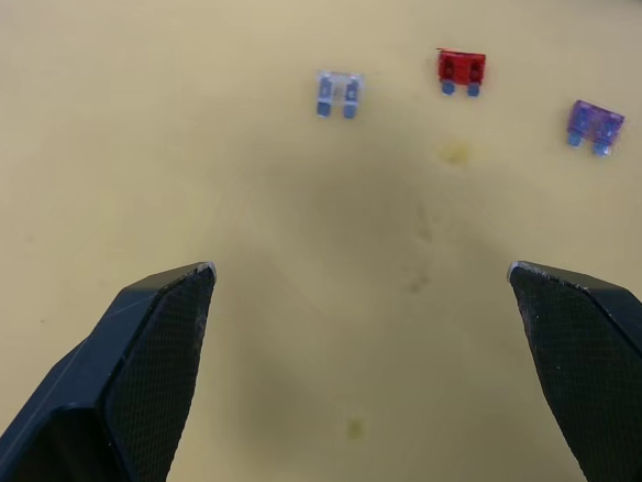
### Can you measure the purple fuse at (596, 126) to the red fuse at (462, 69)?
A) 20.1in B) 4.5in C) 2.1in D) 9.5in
C) 2.1in

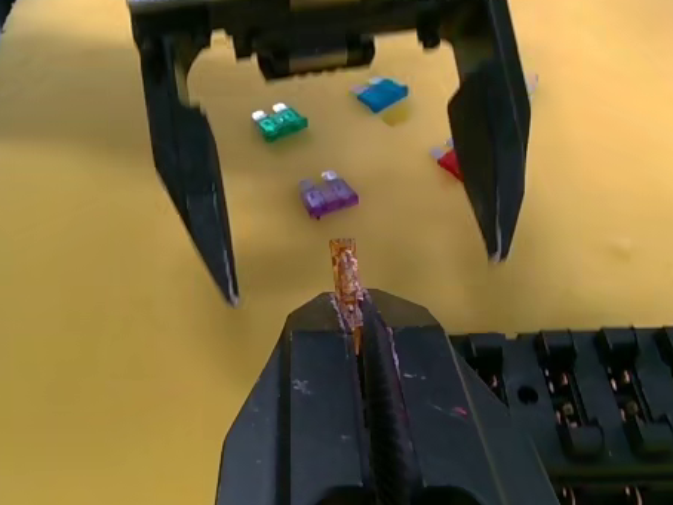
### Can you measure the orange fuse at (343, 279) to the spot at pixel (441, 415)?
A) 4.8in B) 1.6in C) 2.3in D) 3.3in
B) 1.6in

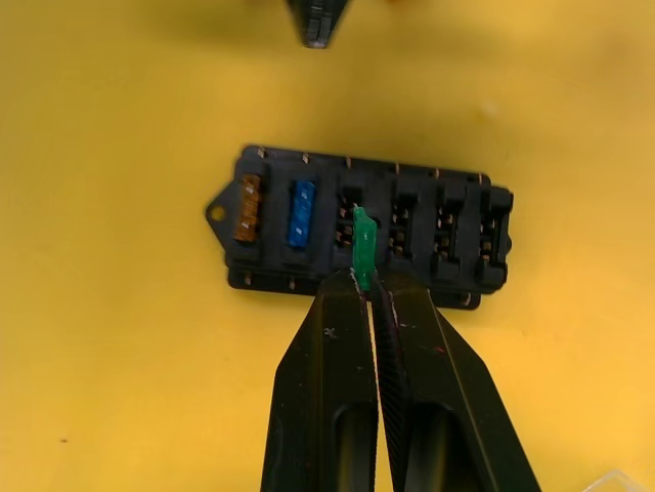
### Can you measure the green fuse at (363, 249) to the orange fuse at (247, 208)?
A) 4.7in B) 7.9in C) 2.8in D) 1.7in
D) 1.7in

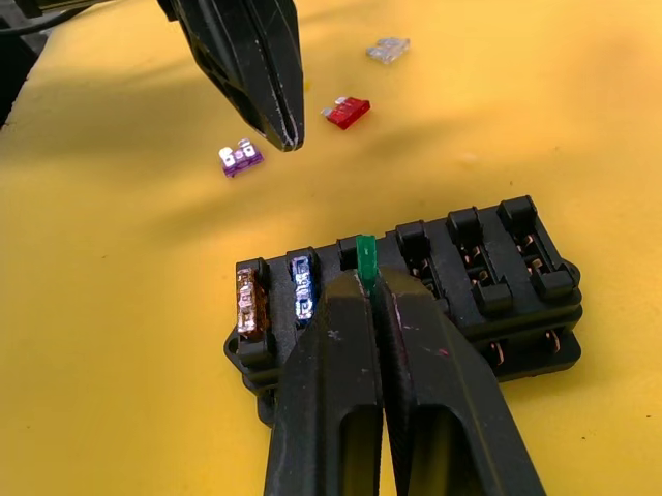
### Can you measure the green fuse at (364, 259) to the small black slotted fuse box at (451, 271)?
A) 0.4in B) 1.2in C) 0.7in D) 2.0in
B) 1.2in

